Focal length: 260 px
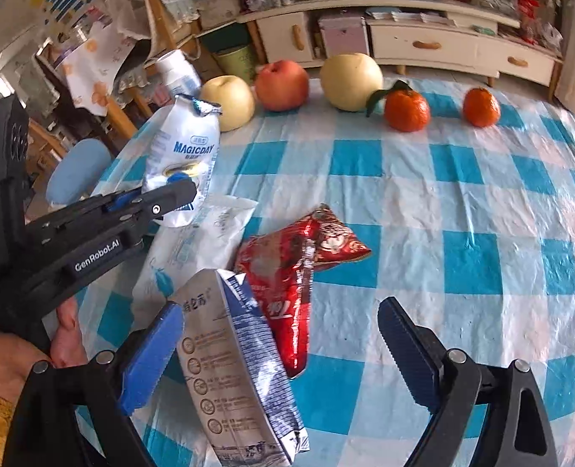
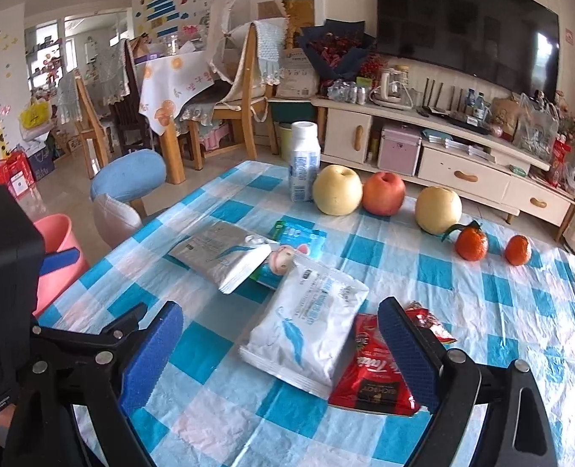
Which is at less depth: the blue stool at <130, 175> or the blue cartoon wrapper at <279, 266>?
the blue cartoon wrapper
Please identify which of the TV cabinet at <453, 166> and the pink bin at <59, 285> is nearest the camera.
the pink bin
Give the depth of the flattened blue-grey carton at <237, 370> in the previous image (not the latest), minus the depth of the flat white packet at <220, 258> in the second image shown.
-16.5 centimeters
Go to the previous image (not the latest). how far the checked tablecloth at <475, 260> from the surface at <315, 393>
around 16.5 centimeters
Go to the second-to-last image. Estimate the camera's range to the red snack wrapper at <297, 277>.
around 17.4 centimeters
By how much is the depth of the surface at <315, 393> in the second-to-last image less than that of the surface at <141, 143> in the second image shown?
134.8 centimeters
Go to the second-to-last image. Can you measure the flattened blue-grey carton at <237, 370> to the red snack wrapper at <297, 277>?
around 7.3 centimeters
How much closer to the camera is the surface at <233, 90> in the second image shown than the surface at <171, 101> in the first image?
34.3 centimeters
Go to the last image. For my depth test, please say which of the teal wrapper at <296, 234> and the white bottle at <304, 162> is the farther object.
the white bottle
